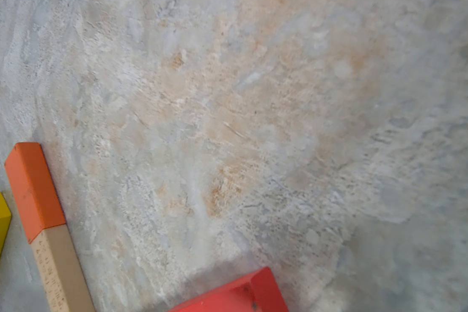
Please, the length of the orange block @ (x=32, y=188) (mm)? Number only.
59
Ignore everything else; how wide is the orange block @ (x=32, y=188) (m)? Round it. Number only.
0.03
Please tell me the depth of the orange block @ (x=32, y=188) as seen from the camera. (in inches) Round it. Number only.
7
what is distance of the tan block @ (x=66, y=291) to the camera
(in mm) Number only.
180
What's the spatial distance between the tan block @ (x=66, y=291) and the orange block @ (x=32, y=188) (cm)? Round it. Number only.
7
